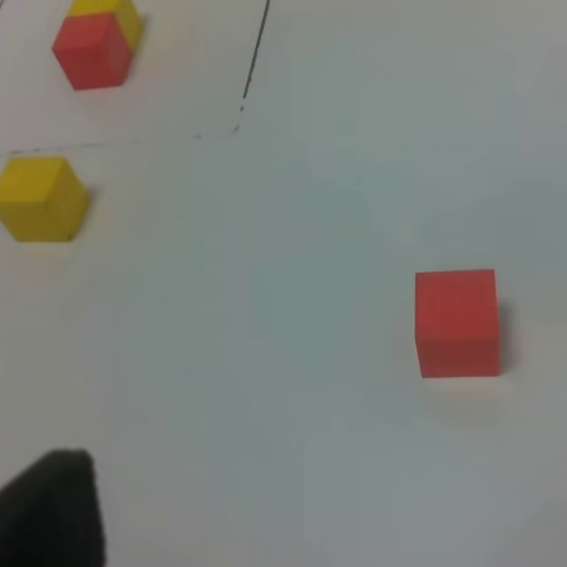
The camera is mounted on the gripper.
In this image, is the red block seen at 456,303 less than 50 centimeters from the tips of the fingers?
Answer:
yes
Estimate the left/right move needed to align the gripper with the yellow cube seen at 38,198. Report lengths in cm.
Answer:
left 16.9 centimeters
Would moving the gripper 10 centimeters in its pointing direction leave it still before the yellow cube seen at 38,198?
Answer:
yes
